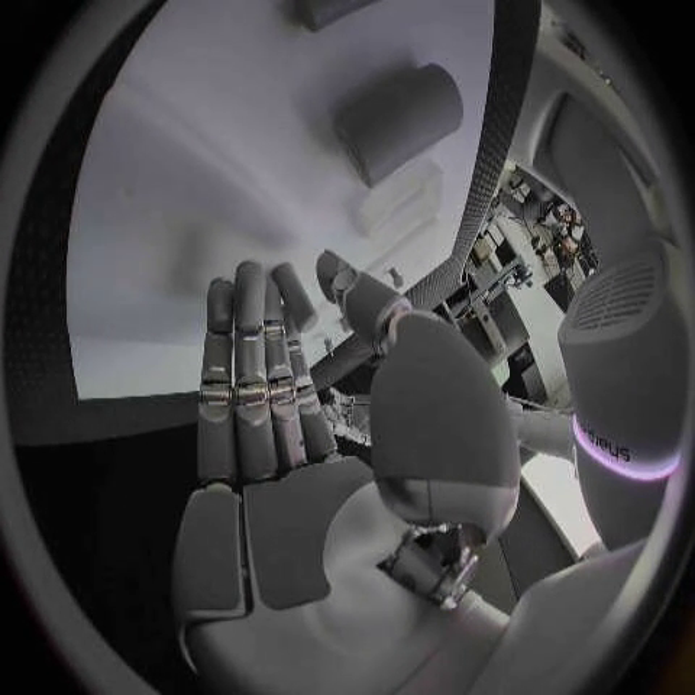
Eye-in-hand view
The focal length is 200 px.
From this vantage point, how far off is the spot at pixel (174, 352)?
13.2 centimeters
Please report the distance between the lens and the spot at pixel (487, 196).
20.4 centimeters
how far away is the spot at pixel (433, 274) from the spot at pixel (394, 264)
18.0 centimeters
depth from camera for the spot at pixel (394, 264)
23.1 centimeters
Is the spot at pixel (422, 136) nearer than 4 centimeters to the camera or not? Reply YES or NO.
NO
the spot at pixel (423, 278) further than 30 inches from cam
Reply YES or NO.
NO
